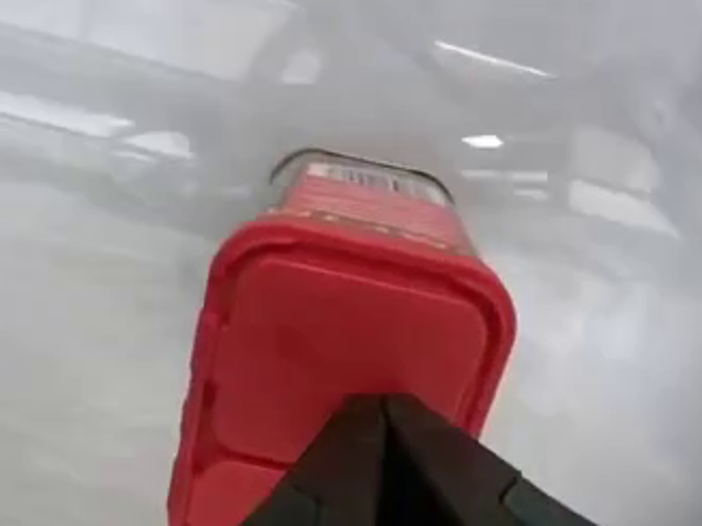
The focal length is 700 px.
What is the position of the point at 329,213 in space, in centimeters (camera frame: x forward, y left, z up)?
(11.7, 0.4, 0.8)

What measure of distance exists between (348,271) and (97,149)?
10.1 centimetres

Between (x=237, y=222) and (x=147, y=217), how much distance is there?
24 mm

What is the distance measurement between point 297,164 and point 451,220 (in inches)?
2.24

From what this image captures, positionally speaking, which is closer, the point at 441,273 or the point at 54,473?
the point at 441,273

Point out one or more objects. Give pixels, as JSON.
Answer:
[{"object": "red spice box", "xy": [340, 389]}]

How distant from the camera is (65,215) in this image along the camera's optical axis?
182 mm

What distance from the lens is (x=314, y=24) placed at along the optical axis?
0.168m

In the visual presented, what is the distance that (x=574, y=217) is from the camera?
18.1 centimetres

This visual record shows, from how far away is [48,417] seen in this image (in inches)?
7.87

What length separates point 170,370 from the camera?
19.5 cm

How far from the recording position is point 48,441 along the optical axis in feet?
0.663

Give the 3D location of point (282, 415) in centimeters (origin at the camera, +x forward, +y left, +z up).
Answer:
(11.1, 1.1, -2.5)

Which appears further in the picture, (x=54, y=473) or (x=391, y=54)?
(x=54, y=473)

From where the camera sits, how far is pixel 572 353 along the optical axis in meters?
0.192

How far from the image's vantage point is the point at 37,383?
7.74 inches

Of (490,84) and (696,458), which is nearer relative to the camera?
(490,84)

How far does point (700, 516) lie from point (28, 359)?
20.2 centimetres
